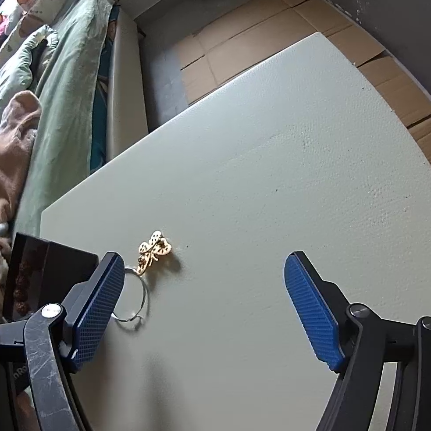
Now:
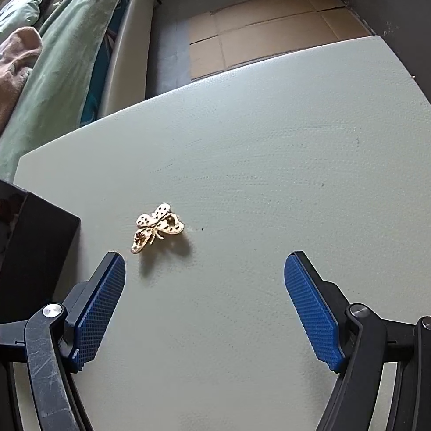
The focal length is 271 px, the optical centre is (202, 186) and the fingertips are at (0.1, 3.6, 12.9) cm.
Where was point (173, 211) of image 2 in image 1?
[163, 236]
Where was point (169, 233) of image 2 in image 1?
[161, 254]
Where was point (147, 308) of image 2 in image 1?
[155, 319]
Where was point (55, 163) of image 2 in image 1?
[71, 212]
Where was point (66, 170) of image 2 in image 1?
[81, 217]
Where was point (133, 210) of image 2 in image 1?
[135, 240]
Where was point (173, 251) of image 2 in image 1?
[169, 268]
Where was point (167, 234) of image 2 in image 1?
[161, 255]
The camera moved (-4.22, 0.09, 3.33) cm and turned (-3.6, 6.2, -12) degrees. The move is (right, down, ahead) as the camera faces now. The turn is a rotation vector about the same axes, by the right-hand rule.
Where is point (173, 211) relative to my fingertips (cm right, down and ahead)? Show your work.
In image 1: (163, 236)
Lens distortion: small
Corrected for the turn = (163, 236) rotated by (3.6, -6.2, 12) degrees = (125, 207)
Shift in x = 125 - 173 = -48 px
Pixels from centre = 125 - 202 = -77 px
Depth = (focal length × move right - pixels from centre × move ahead) / shift = (271 × (-4.22) - (-77) × 3.33) / (-48) = (-1143.62 - (-256.41)) / (-48) = -887.21 / (-48) = 18.5 cm
Right of the camera = (x - centre x) × depth / focal length = (173 - 202) × 18.5 / 271 = -2.0 cm
Down from the camera = (y - centre y) × depth / focal length = (211 - 186) × 18.5 / 271 = 1.7 cm
From the fingertips = (right, down, depth) - fingertips = (-2.0, 1.7, 18.5) - (0.1, 3.6, 12.9) = (-2.1, -1.9, 5.6) cm
Between the fingers? no
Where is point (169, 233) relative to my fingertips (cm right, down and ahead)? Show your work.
In image 1: (161, 254)
Lens distortion: small
Corrected for the turn = (161, 254) rotated by (3.6, -6.2, 12) degrees = (120, 225)
Shift in x = 120 - 169 = -49 px
Pixels from centre = 120 - 202 = -82 px
Depth = (focal length × move right - pixels from centre × move ahead) / shift = (271 × (-4.22) - (-82) × 3.33) / (-49) = (-1143.62 - (-273.06)) / (-49) = -870.56 / (-49) = 17.8 cm
Right of the camera = (x - centre x) × depth / focal length = (169 - 202) × 17.8 / 271 = -2.2 cm
Down from the camera = (y - centre y) × depth / focal length = (233 - 186) × 17.8 / 271 = 3.1 cm
From the fingertips = (right, down, depth) - fingertips = (-2.2, 3.1, 17.8) - (0.1, 3.6, 12.9) = (-2.3, -0.5, 4.9) cm
Between the fingers? no
